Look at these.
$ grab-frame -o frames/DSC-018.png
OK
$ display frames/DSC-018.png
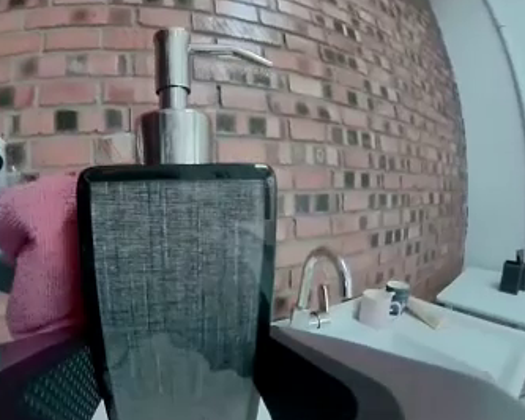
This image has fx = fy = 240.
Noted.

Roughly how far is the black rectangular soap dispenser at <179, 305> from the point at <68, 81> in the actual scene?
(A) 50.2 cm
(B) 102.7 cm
(A) 50.2 cm
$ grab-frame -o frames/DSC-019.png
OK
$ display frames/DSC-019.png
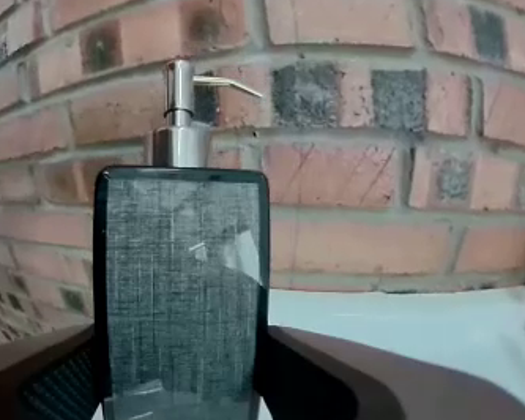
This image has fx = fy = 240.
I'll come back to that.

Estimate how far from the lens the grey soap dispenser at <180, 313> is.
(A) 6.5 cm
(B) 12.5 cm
(A) 6.5 cm
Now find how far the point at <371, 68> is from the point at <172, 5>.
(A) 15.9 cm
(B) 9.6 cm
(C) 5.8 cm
(A) 15.9 cm
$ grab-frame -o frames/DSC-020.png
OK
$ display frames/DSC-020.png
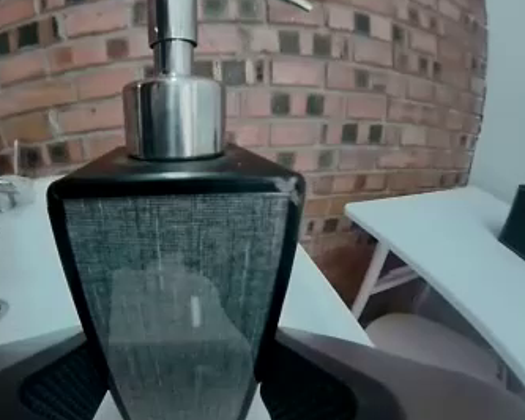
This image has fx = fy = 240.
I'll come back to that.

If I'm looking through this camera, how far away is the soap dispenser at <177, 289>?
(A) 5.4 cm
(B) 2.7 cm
(A) 5.4 cm
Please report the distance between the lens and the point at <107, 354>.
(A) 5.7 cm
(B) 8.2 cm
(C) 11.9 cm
(A) 5.7 cm
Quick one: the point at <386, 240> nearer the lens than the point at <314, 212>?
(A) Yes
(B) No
(A) Yes
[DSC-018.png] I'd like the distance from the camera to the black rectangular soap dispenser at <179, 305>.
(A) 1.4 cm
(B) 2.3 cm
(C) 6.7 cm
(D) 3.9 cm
(C) 6.7 cm
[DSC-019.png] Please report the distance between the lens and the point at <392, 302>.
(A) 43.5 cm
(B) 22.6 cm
(B) 22.6 cm
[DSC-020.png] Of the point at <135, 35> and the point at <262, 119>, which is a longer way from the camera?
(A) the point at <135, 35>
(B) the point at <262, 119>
(B) the point at <262, 119>
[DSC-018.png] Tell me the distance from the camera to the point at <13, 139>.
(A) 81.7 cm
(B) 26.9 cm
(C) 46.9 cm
(B) 26.9 cm
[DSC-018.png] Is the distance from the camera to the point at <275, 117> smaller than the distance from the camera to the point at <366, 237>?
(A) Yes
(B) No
(A) Yes
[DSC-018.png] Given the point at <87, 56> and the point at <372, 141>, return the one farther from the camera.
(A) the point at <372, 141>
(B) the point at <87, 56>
(A) the point at <372, 141>
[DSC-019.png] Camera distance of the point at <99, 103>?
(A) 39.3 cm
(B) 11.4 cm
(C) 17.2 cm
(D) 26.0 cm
(C) 17.2 cm
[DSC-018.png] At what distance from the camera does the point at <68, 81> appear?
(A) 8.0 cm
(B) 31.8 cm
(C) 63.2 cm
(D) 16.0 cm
(B) 31.8 cm
